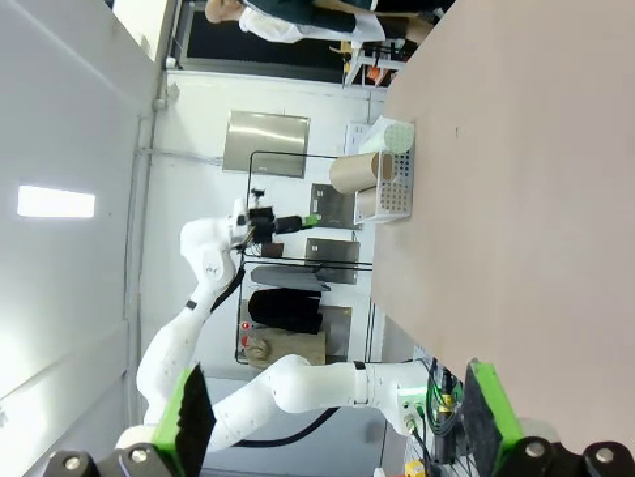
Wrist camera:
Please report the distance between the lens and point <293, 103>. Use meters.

approximately 4.388 m

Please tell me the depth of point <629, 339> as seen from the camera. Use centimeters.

approximately 29.3 cm

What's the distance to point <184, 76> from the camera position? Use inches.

approximately 170.5 in

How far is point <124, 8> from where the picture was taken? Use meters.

approximately 3.782 m

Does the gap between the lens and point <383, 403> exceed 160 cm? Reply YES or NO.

NO

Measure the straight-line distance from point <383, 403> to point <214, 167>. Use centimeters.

approximately 362.6 cm

